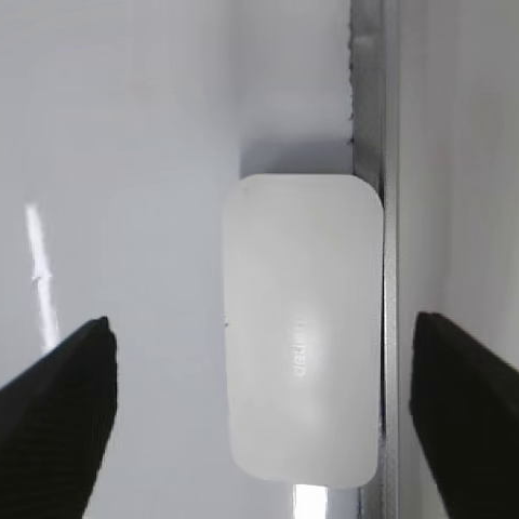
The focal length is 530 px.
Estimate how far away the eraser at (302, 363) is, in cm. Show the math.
Real size ≈ 13.1 cm
Edges: (302, 175), (302, 483)
Size in pixels = 483 - 175 = 308 px
Depth = focal length · real size / size in pixels = 530 · 13.1 / 308 = 22.5 cm
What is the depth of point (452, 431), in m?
0.098
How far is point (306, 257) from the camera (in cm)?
20.9
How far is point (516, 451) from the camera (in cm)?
7.4
